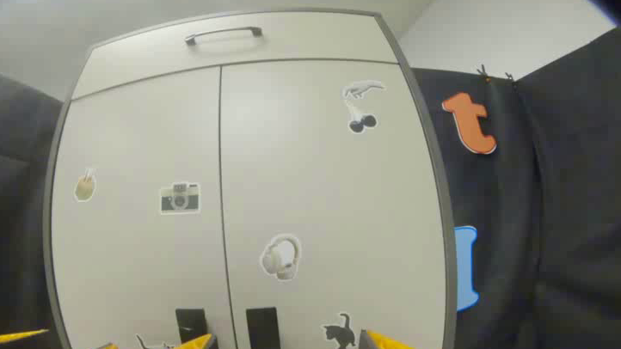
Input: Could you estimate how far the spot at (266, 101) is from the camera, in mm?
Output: 293 millimeters
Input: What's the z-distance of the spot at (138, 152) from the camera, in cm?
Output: 26.1 centimeters
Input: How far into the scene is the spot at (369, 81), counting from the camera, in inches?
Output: 12.4 inches
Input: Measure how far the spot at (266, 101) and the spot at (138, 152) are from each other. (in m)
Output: 0.153 meters
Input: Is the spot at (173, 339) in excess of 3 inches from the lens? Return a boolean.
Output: True
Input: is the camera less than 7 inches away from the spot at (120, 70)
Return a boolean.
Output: False
